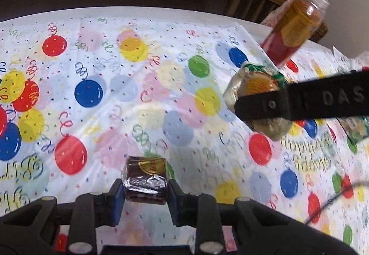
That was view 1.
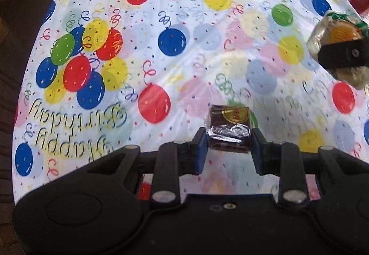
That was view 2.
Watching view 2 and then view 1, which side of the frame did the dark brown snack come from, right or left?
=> right
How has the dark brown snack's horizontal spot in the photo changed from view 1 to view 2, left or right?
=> right
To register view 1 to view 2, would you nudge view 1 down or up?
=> up
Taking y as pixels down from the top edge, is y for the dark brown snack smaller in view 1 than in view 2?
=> no
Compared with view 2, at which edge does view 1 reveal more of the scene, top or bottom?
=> top
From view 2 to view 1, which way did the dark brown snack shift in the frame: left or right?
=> left
